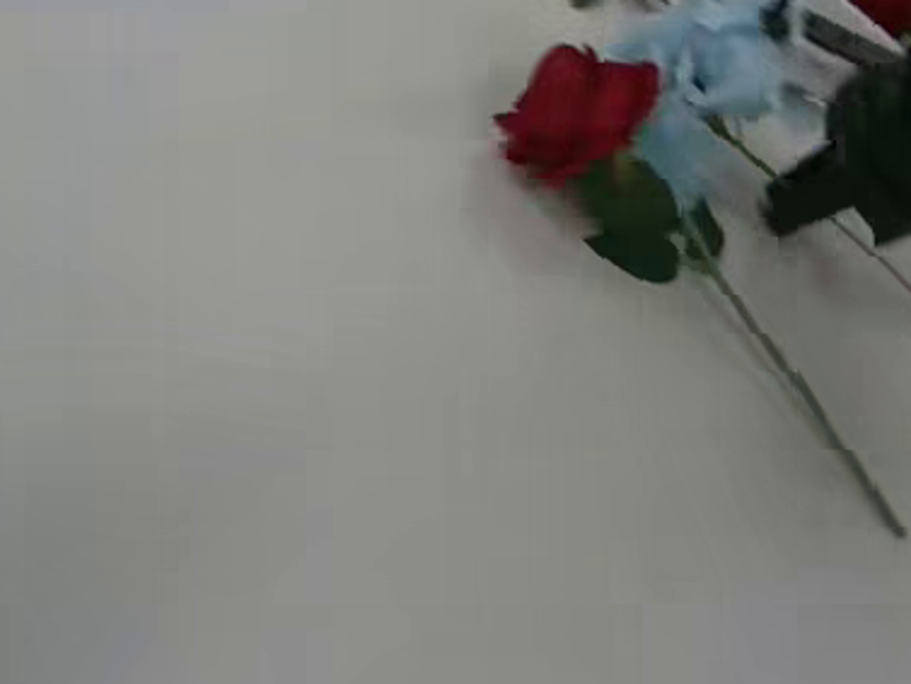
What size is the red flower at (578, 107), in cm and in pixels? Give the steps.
True span ≈ 7.8 cm
Edges: (530, 170), (613, 63)
Span in the image = √((613 - 530)² + (170 - 63)²) = 135 px
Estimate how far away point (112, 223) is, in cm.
41.8
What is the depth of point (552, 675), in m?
0.369
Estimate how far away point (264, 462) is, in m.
0.377
